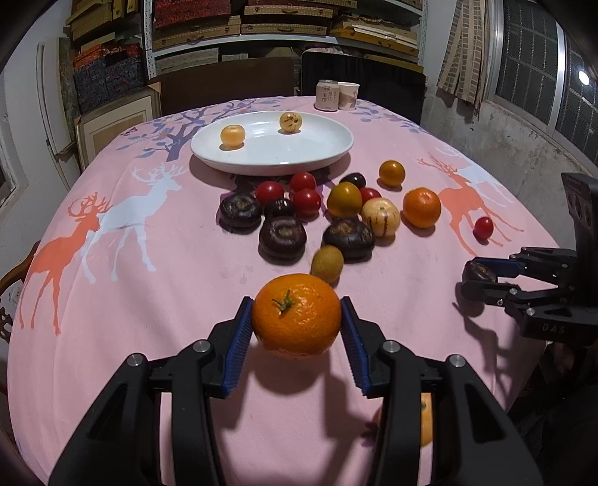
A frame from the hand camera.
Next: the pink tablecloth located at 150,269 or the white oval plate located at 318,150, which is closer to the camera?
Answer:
The pink tablecloth
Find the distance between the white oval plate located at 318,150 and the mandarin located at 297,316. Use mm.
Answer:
Around 311 mm
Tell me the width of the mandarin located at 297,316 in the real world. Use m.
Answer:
Around 0.042 m
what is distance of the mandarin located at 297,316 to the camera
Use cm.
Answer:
Around 9.6 cm
